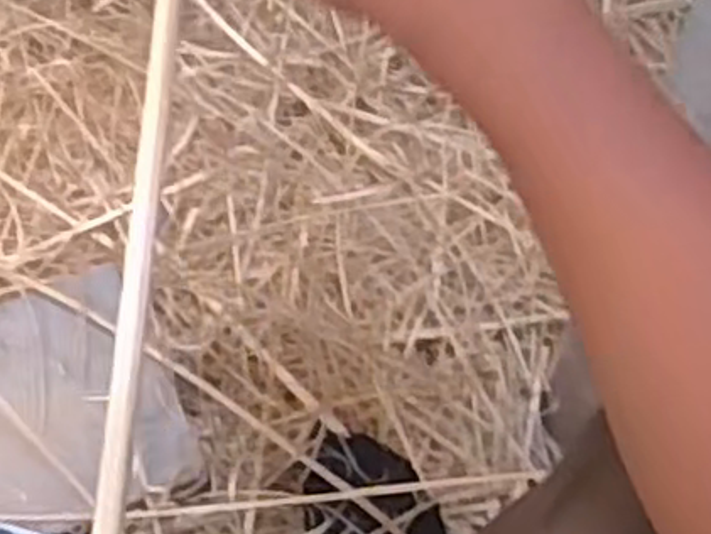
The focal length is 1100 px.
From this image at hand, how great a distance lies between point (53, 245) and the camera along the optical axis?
868 mm

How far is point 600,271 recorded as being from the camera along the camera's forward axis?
0.352m

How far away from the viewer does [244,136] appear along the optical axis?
0.968m

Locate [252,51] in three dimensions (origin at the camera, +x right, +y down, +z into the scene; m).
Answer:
(-0.095, -0.199, 1.003)

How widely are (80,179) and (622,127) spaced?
0.636 meters

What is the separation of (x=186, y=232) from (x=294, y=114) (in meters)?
0.158

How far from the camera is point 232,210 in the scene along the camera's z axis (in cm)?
92.7

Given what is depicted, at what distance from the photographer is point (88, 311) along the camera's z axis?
78.0 centimetres

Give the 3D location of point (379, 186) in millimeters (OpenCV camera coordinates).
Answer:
(19, -72, 980)

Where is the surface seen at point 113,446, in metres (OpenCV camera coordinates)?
(-0.069, 0.051, 0.314)

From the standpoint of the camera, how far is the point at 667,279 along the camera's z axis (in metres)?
0.338

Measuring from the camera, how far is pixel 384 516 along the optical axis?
31.23 inches

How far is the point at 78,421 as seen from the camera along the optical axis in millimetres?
747

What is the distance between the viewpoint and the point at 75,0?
99.3cm
